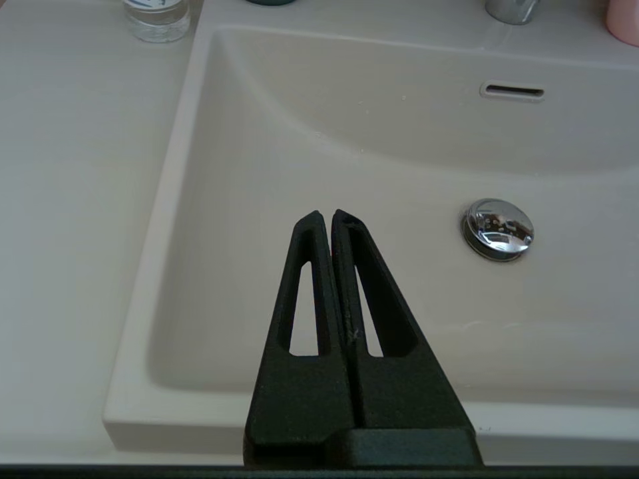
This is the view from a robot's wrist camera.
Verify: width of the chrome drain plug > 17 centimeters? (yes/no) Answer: No.
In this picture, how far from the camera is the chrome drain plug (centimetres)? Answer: About 42.4 centimeters.
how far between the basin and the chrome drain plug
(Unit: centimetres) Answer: About 13.0 centimeters.
